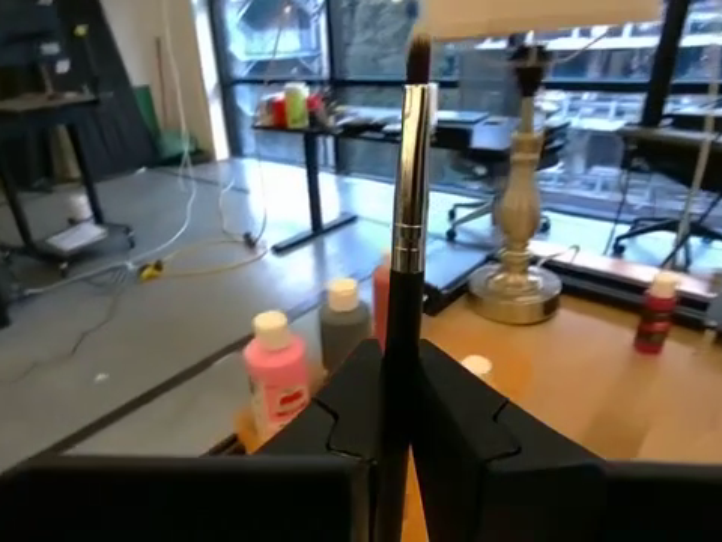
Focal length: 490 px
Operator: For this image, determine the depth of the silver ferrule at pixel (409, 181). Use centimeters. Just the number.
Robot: 9
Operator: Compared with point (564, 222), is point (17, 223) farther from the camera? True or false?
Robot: false
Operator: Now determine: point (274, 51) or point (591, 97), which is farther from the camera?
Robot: point (274, 51)
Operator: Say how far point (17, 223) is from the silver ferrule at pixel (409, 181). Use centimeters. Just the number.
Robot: 341
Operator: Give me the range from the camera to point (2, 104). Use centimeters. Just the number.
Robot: 255
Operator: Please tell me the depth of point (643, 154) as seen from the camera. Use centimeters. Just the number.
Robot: 113
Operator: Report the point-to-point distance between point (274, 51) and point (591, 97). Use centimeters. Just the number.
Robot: 275
